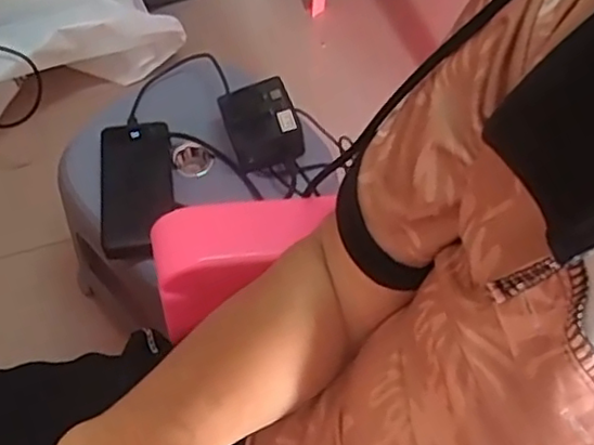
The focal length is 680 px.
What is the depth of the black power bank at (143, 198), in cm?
73.4
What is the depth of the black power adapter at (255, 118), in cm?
73.5
